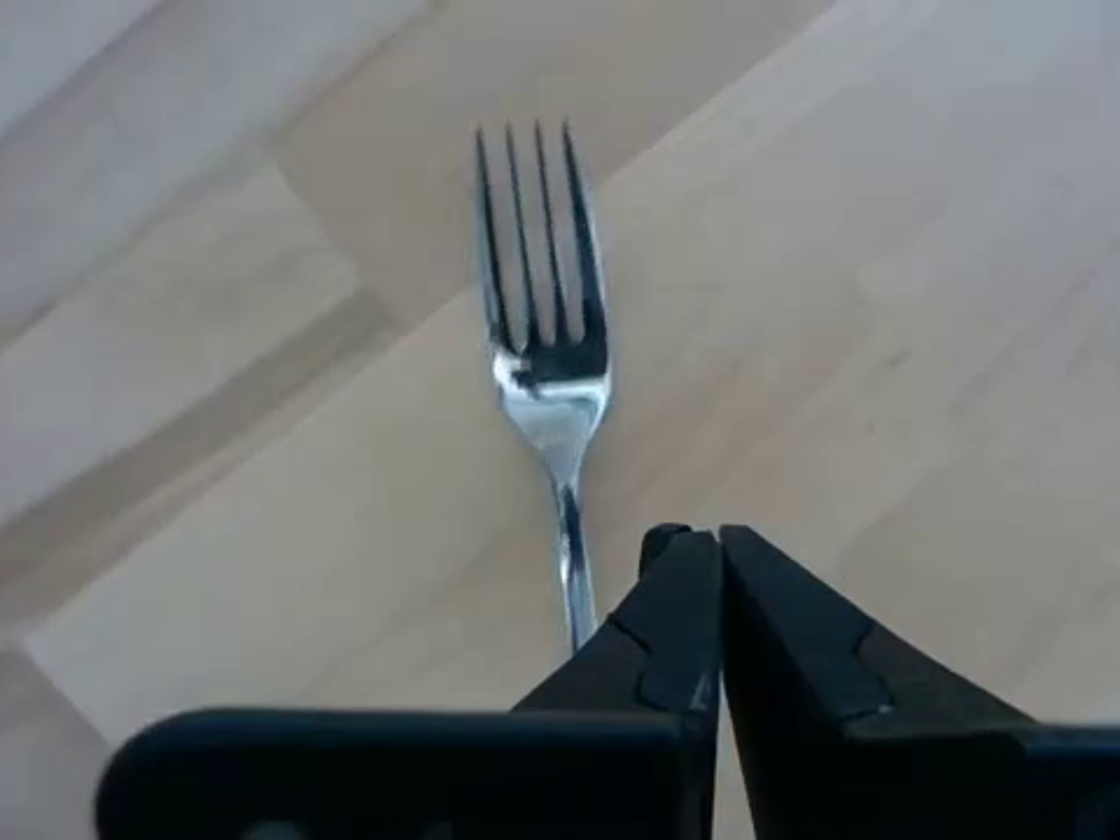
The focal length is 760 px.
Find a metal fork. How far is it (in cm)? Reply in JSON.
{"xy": [544, 351], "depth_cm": 15.3}
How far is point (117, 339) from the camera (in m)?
0.148
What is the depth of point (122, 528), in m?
0.152
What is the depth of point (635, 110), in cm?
15.0
